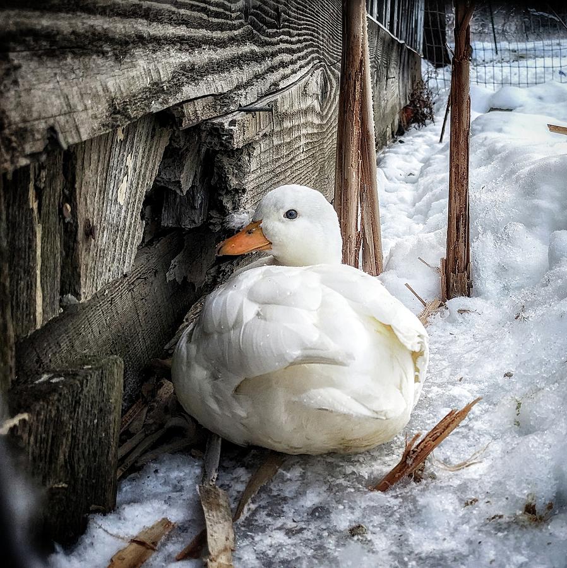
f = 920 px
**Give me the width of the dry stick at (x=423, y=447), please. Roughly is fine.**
I'd say 21 millimeters.

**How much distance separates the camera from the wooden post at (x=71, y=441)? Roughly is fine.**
Maybe 741 millimeters.

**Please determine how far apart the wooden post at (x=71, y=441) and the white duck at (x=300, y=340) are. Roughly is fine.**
My estimate is 204 millimeters.

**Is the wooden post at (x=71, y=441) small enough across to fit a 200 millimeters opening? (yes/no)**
yes

